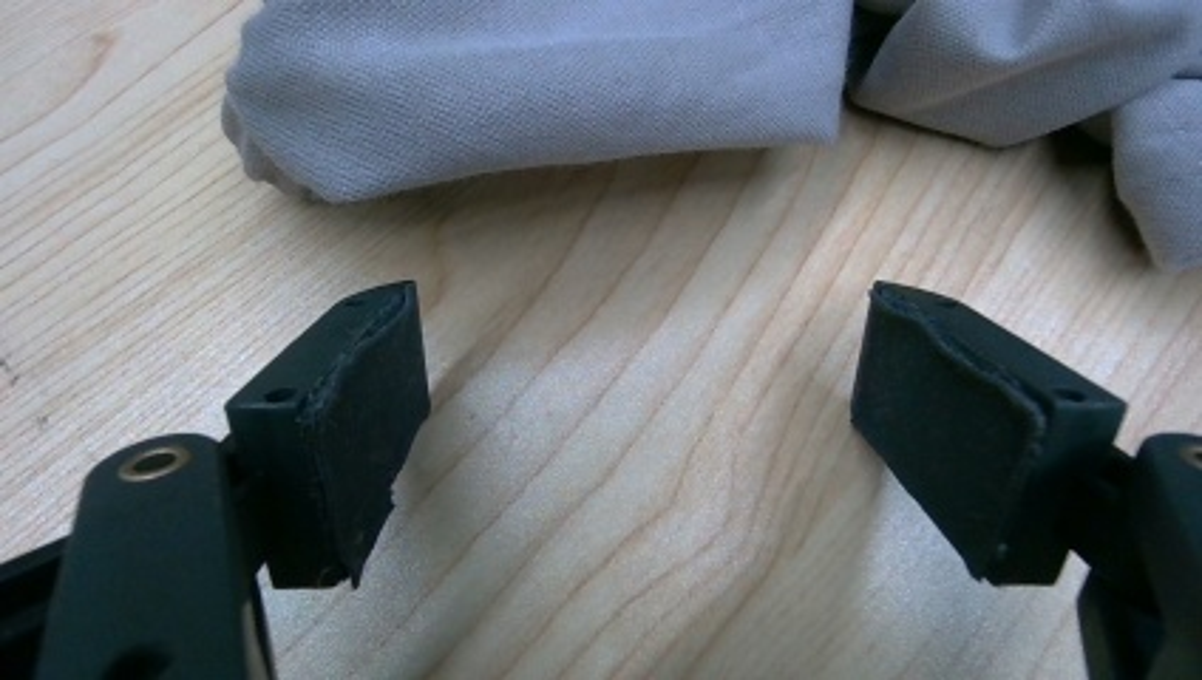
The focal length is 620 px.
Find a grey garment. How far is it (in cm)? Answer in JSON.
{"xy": [398, 94], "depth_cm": 9.1}
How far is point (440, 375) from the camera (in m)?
0.110
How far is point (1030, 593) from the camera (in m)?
0.096
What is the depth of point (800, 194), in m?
0.128
